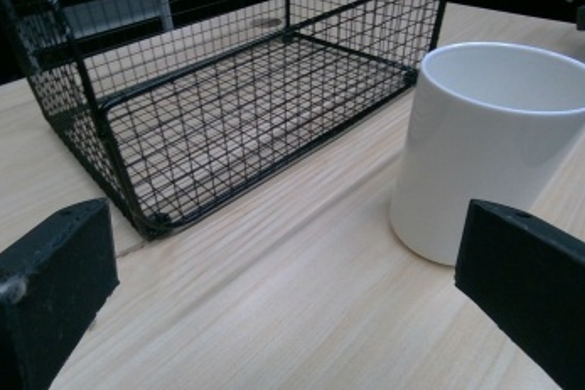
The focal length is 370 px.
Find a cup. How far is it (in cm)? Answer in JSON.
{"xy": [493, 146], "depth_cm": 14.8}
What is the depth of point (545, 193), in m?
0.246
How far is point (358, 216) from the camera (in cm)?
23.8
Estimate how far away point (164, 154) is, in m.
0.294
